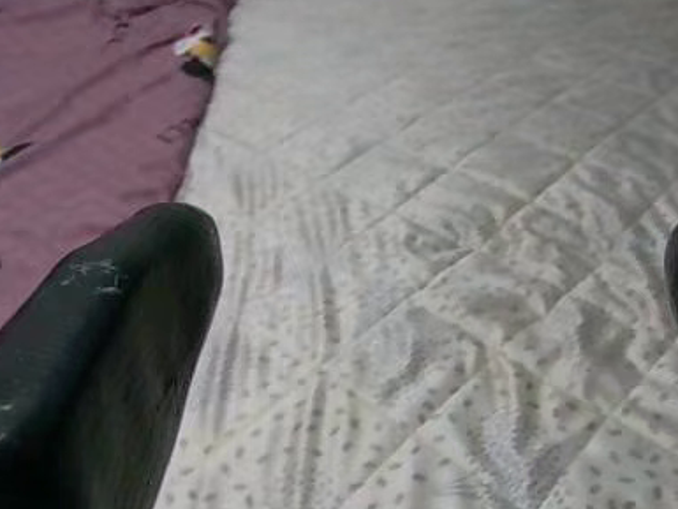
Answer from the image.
pixel (208, 88) z-depth - 891 millimetres.
nearer to lens (pixel (624, 508) / pixel (115, 302)) - Pixel (115, 302).
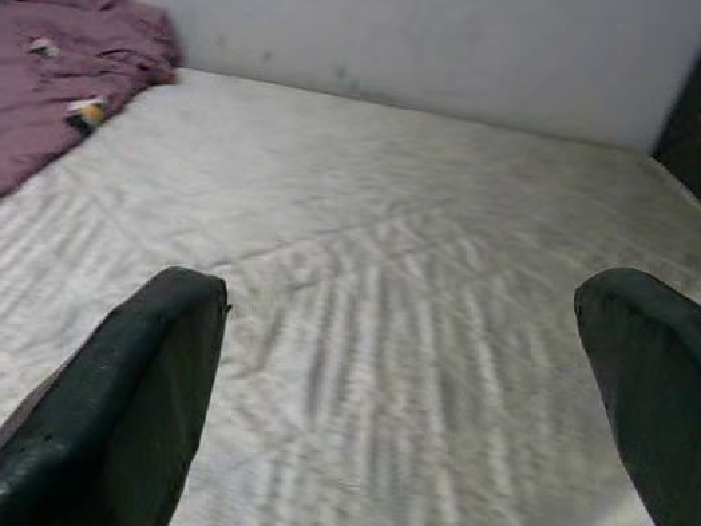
pixel (119, 28) z-depth - 1220 millimetres.
nearer to lens (pixel (424, 355) / pixel (351, 245)) - Pixel (424, 355).
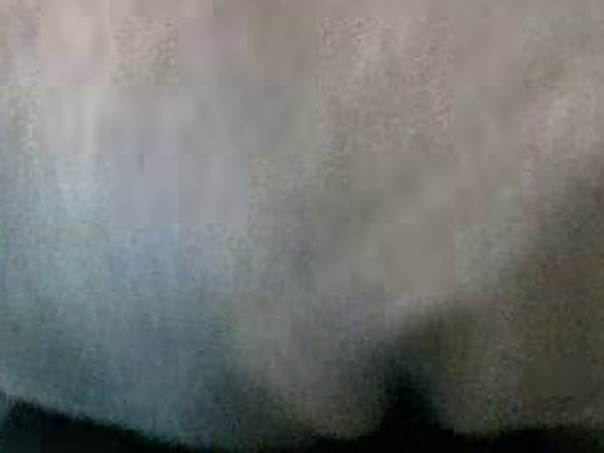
pixel (102, 376) z-depth - 59 millimetres.
